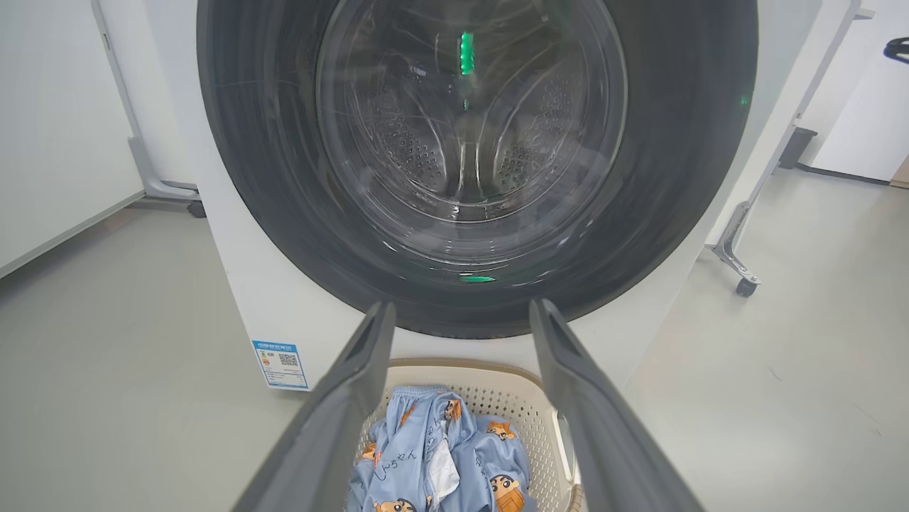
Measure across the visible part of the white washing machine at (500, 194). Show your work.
True size ≈ 56.3 cm
Edges: (202, 194), (727, 194)
Size in the image = 727 − 202 = 525 px
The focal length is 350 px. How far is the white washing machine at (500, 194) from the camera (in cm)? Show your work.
Depth = focal length × true size ÷ size in the image = 350 × 56.3 ÷ 525 = 37.5 cm
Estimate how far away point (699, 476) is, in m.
0.559
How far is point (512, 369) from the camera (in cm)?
49.3
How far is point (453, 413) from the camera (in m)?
0.463
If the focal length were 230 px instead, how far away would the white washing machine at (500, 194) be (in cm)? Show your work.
Depth = focal length × true size ÷ size in the image = 230 × 56.3 ÷ 525 = 24.7 cm
